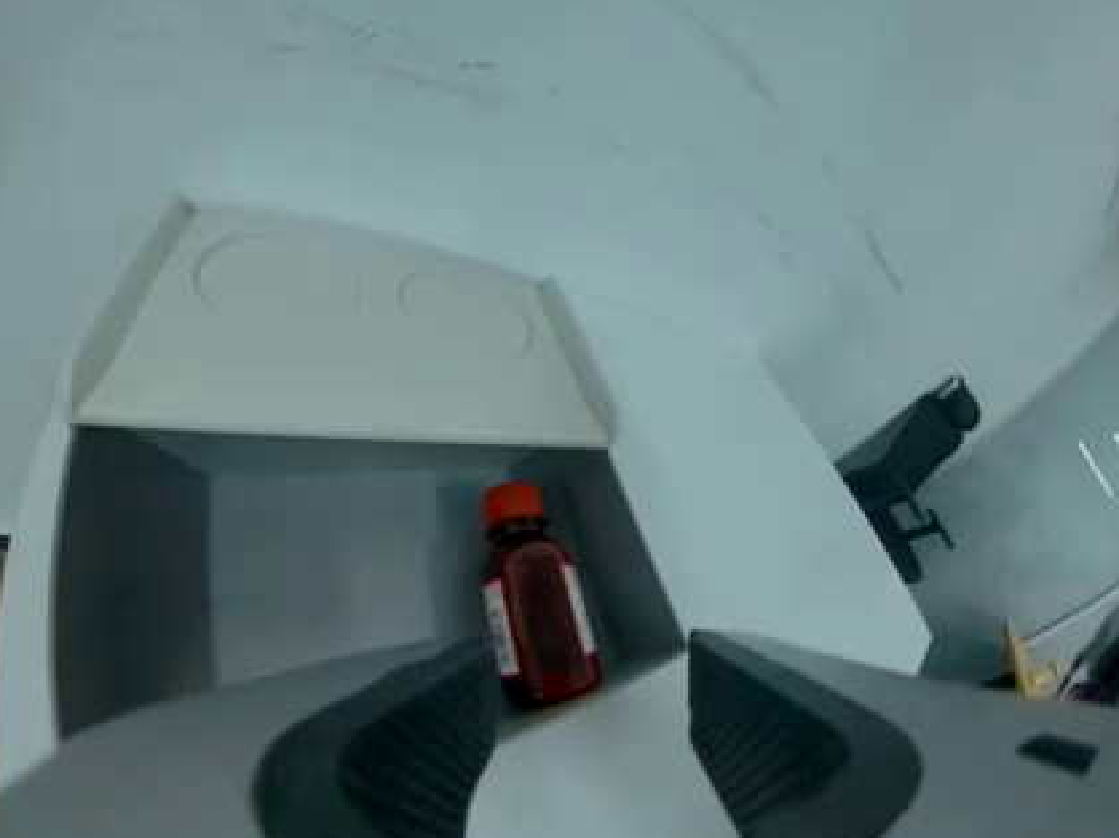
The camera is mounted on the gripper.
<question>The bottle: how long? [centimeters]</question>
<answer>About 9.5 centimetres.</answer>
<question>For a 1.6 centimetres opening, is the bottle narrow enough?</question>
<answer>No.</answer>
